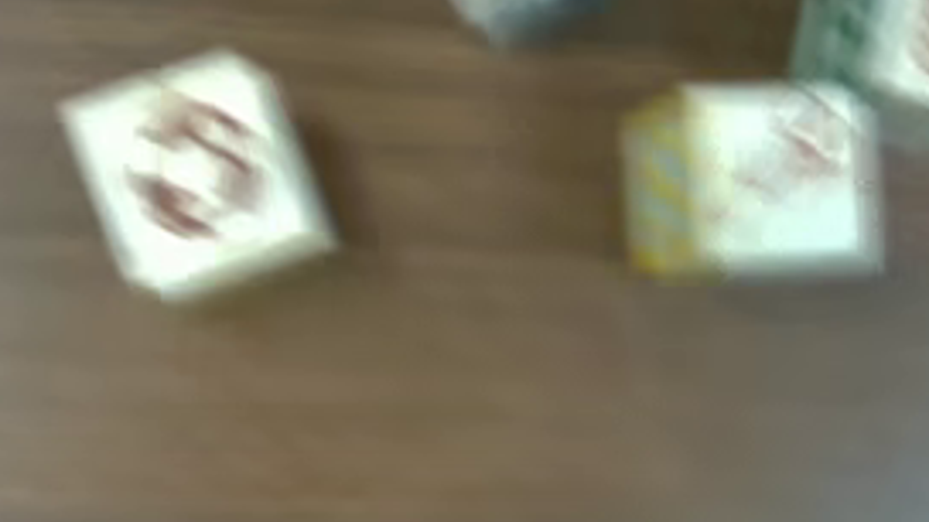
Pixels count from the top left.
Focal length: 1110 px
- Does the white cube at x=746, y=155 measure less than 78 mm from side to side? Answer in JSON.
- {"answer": true}
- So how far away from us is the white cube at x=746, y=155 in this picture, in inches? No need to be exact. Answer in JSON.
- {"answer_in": 7}
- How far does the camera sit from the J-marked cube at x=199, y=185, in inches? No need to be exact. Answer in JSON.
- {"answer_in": 7}
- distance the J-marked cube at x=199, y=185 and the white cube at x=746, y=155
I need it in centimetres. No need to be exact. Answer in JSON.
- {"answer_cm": 9}
